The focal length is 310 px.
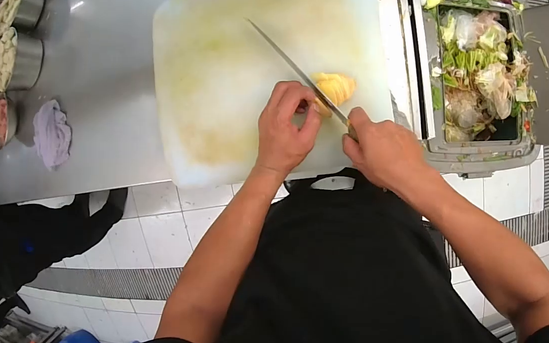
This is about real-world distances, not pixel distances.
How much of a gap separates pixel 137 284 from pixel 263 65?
5.907 ft

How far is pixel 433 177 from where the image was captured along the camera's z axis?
330 millimetres

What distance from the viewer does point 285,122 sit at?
1.349 feet

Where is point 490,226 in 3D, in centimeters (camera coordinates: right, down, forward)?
(24.2, 6.6, 28.3)

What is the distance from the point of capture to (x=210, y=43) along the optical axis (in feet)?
1.57

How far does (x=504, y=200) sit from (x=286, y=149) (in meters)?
1.41

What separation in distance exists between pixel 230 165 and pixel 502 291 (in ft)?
1.43

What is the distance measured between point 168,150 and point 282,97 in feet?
0.79

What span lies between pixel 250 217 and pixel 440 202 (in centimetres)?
24.2

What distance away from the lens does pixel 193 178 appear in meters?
0.53

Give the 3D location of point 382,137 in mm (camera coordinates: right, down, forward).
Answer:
(131, -42, 358)

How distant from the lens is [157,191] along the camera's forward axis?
1.55m

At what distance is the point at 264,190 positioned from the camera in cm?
42.6

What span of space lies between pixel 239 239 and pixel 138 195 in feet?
4.50

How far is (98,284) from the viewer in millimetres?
1796

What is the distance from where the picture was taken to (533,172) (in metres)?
1.19

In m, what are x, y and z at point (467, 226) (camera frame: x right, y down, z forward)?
(0.211, 0.064, 0.289)

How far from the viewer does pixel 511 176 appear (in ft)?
3.97
